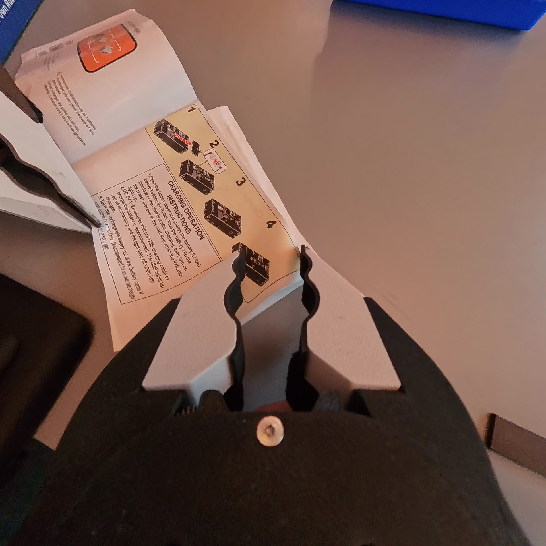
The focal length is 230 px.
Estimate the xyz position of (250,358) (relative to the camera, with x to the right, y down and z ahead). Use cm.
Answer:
(-1.4, 5.4, 14.4)

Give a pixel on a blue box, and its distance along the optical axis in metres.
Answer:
[472, 12], 0.206 metres

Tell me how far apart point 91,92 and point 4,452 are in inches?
9.57

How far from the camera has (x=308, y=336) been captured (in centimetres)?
7.6

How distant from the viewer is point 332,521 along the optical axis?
0.126 feet

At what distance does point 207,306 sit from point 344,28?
0.304 meters

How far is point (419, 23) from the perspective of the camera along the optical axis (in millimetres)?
221

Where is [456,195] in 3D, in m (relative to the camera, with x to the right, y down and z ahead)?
(0.135, -0.057, 0.169)

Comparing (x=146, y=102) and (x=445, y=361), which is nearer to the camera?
(x=445, y=361)

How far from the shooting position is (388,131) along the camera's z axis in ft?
0.618

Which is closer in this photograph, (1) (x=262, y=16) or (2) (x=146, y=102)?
(2) (x=146, y=102)

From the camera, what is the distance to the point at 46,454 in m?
0.277

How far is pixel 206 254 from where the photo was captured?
0.536 feet

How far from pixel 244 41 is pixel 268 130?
0.115m

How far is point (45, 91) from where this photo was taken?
179 mm

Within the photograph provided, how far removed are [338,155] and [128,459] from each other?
8.18 inches

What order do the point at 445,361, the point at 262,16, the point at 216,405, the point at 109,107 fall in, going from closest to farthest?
1. the point at 216,405
2. the point at 445,361
3. the point at 109,107
4. the point at 262,16

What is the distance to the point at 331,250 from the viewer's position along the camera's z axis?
0.162 m
